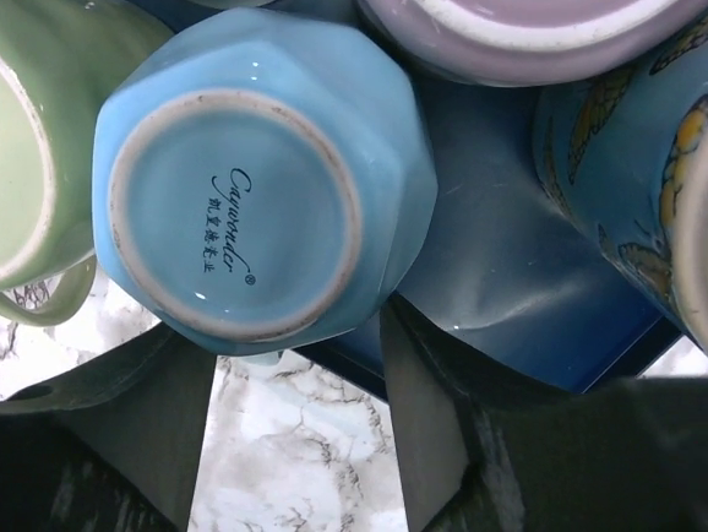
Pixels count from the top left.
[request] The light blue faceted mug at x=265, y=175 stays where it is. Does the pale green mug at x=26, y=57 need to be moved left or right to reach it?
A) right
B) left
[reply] A
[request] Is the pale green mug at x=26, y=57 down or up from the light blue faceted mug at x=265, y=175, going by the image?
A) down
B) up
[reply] B
